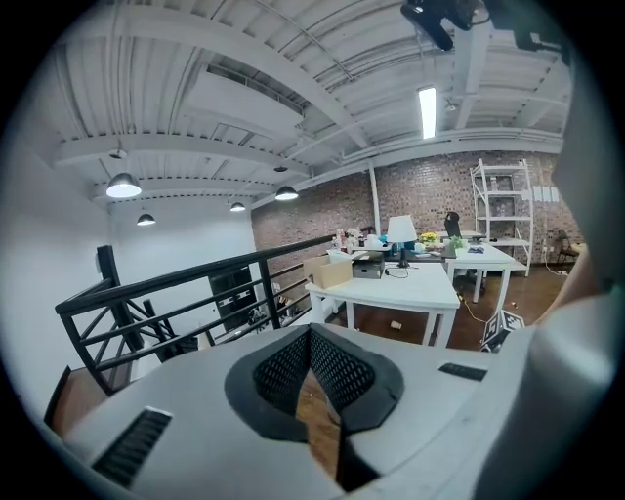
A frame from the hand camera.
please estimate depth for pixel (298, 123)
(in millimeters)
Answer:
Depth: 1814 millimeters.
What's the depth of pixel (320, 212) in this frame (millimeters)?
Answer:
4391 millimeters or so.
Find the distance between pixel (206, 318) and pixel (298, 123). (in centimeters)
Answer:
Best guess: 622.2 centimeters.
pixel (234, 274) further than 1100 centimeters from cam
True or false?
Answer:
false
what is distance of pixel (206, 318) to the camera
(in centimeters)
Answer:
The depth is 434.0 centimeters.
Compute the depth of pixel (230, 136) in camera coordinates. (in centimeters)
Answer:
Roughly 210.4 centimeters.
